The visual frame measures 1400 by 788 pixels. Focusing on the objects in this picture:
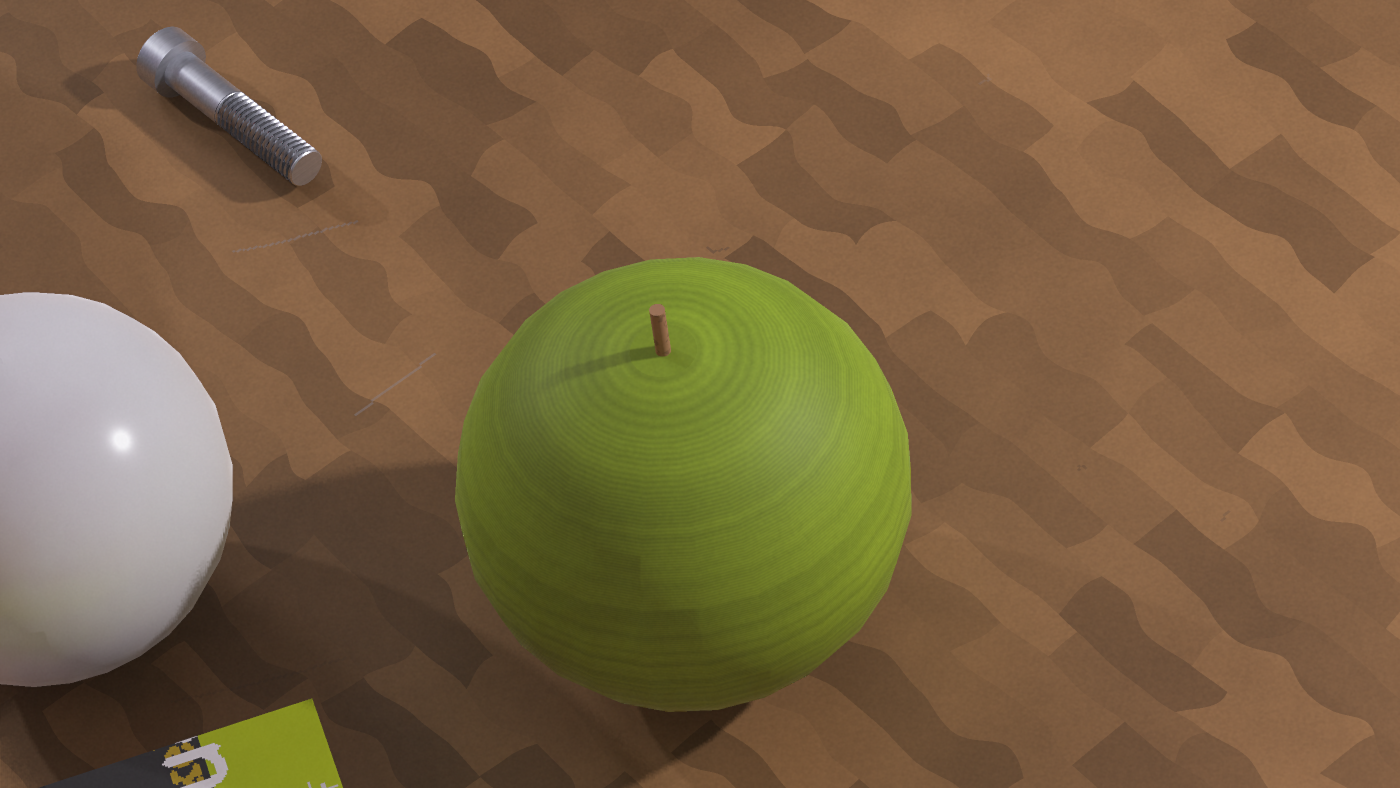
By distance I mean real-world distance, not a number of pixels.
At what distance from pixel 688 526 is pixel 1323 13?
8.08 inches

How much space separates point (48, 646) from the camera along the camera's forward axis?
72.4 centimetres

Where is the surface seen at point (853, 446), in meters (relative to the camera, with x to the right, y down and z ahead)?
(0.025, 0.008, 0.705)

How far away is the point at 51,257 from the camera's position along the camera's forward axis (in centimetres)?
82.2

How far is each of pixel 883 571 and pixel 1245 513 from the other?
7.7 centimetres

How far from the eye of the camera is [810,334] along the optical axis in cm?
71.1

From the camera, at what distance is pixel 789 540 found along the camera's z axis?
698 mm

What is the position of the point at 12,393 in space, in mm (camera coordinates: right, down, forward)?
(-112, 0, 715)

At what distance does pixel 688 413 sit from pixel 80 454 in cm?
10.1

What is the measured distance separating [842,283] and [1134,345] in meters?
0.055

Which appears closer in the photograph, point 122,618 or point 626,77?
point 122,618

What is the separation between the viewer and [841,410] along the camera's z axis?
706 millimetres

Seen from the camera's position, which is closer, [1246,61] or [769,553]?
[769,553]

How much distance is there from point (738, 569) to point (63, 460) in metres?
0.112

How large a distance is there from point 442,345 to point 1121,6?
0.148 meters

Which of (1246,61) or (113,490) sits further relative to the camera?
(1246,61)

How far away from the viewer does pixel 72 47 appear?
2.810 ft

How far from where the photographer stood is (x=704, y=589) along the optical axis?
2.284 feet

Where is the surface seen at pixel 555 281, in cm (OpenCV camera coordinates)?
(-2.7, -2.1, 80.7)

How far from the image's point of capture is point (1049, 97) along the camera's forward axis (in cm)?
82.4

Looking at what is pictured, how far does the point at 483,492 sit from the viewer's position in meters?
0.711
